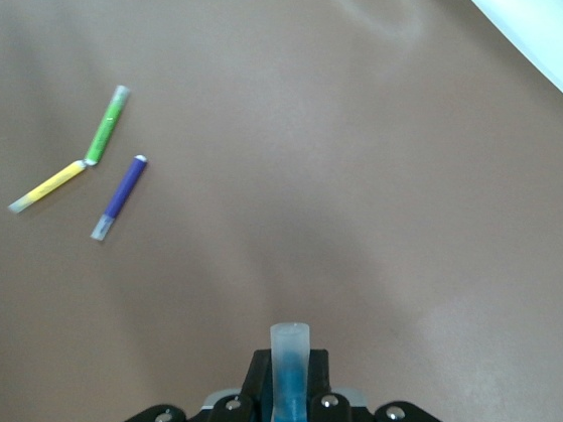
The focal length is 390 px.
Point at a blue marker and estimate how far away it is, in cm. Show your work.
Location: (138, 164)
Edges: (96, 239), (143, 156)
Span in the image = sqrt((143 - 96)**2 + (239 - 156)**2) = 95 px
Actual span ~ 13.2 cm
Depth = focal length * actual span / span in the image = 390 * 13.2 / 95 = 54.2 cm
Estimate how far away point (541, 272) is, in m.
0.40
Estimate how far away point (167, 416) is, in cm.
10.9
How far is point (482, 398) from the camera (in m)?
0.39
